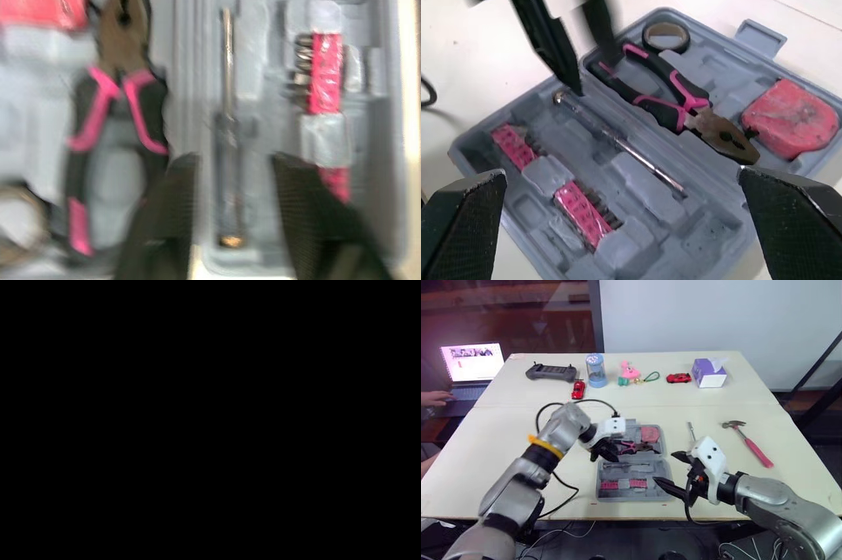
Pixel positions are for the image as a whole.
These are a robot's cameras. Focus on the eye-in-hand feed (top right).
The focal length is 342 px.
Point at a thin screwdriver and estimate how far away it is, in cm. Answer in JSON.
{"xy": [633, 151], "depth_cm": 25.4}
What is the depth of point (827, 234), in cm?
6.4
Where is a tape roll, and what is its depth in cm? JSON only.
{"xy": [664, 33], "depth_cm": 33.2}
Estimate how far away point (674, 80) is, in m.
0.285
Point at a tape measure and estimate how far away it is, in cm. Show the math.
Location: (789, 120)
Opposite edges: (762, 94), (822, 147)
Apparent span = √((822 − 762)² + (147 − 94)²) = 80 px
Real span ≈ 5.9 cm
Distance = focal length × real span ÷ apparent span = 342 × 5.9 ÷ 80 = 25.2 cm
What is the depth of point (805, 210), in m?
0.071
